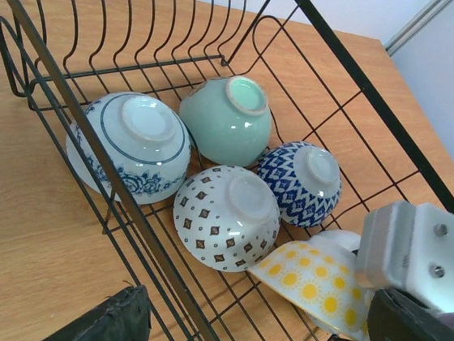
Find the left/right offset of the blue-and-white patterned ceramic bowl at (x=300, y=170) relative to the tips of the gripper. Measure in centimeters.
Measured sideways from the fingers, the position of the blue-and-white patterned ceramic bowl at (x=300, y=170) is 4.5 centimeters right.
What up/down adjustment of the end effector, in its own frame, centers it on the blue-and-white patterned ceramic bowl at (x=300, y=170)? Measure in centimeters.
The TCP, moving up or down in the gripper's own frame to center on the blue-and-white patterned ceramic bowl at (x=300, y=170), needs to go 6.5 centimeters down.
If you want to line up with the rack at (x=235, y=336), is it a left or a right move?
The side of the gripper that the rack at (x=235, y=336) is on is the left.
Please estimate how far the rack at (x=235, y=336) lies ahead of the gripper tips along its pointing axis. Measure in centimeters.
Only counting the approach direction, the rack at (x=235, y=336) is forward of the fingertip plane by 15.1 centimeters.
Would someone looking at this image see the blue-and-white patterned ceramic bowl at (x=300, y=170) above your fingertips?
Yes.
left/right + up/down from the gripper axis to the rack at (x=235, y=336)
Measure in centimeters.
Aligning the claw with the rack at (x=235, y=336) in the gripper frame takes 2.5 centimeters left and 19.7 centimeters down.
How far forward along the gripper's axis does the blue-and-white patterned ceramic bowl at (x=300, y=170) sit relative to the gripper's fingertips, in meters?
The blue-and-white patterned ceramic bowl at (x=300, y=170) lies ahead of the gripper tips, along the gripper axis, by 0.269 meters.
